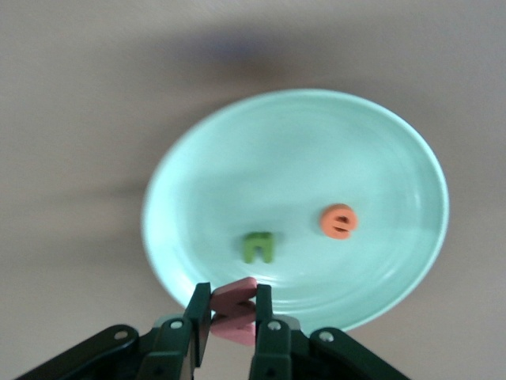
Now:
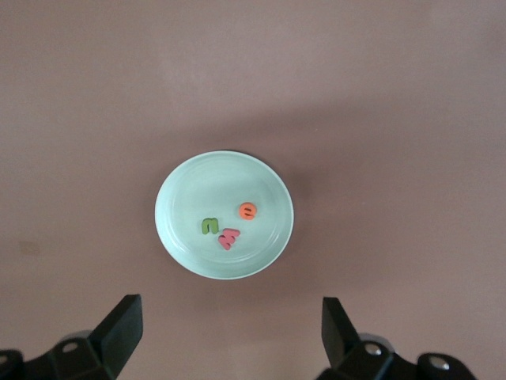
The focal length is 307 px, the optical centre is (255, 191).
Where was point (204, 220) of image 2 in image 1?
[248, 237]
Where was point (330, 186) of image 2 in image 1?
out of view
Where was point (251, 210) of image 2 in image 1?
[346, 222]
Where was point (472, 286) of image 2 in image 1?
out of view
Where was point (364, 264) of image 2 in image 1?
out of view
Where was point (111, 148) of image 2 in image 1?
[35, 75]
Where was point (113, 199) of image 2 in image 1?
[58, 188]
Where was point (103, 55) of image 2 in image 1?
out of view
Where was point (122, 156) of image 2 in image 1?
[66, 96]
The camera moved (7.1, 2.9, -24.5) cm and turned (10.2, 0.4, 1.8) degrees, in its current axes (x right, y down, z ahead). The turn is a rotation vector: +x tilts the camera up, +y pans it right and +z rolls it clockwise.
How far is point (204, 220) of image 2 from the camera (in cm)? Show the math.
Match in image 1: (248, 237)
Lens distortion: small
With the camera's turn undone = (248, 237) rotated by (-10.2, -0.4, -1.8) degrees = (248, 295)
Disparity in y = 295 − 220 = 75 px
Pixels from centre = 295 − 191 = 104 px
Depth = (focal length × move down − pixels from centre × move ahead) ÷ disparity = (307 × 2.9 − 104 × (-24.5)) ÷ 75 = (890.3 − (-2548)) ÷ 75 = 3438.3 ÷ 75 = 45.8 cm
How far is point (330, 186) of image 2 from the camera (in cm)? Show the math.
Match in image 1: out of view, so can't triangulate
Depth by eye ≈ 45.2 cm
